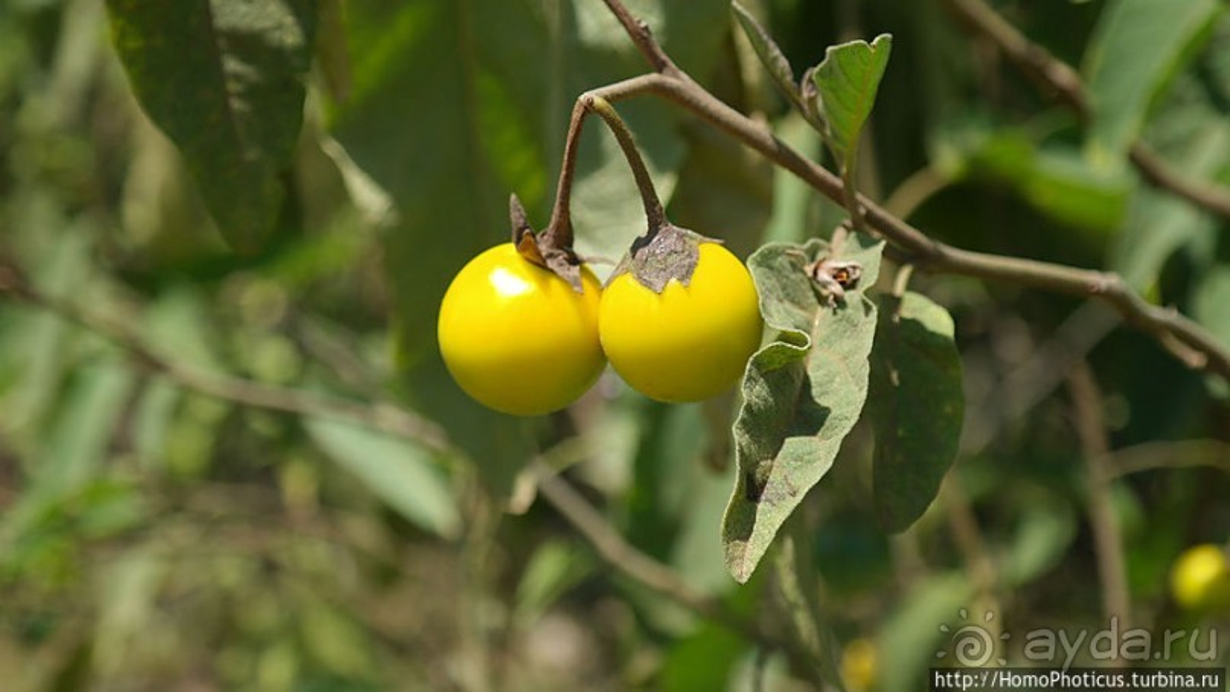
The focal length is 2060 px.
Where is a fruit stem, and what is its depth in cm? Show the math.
Position in the image: (564, 185)
Edge pixels: (557, 246), (579, 99)
Size in the image = √((579 - 557)² + (246 - 99)²) = 149 px
Physical size ≈ 2.4 cm
Distance = focal length × physical size / size in the image = 2060 × 2.4 / 149 = 33.2 cm
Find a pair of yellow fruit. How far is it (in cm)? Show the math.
Position in the image: (593, 328)
Edge pixels: (438, 334), (761, 328)
Size in the image = √((761 - 438)² + (334 - 328)²) = 323 px
Physical size ≈ 5.1 cm
Distance = focal length × physical size / size in the image = 2060 × 5.1 / 323 = 32.5 cm
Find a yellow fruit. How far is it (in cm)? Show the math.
Position in the image: (520, 334)
Edge pixels: (453, 279), (586, 389)
Size in the image = √((586 - 453)² + (389 - 279)²) = 173 px
Physical size ≈ 2.8 cm
Distance = focal length × physical size / size in the image = 2060 × 2.8 / 173 = 33.3 cm
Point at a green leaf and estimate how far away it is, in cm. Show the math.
Position in the image: (796, 392)
Edge pixels: (744, 581), (854, 233)
Size in the image = √((854 - 744)² + (581 - 233)²) = 365 px
Physical size ≈ 5.6 cm
Distance = focal length × physical size / size in the image = 2060 × 5.6 / 365 = 31.6 cm
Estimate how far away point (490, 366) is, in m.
0.329
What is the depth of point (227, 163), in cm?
37.3
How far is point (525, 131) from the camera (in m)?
0.417
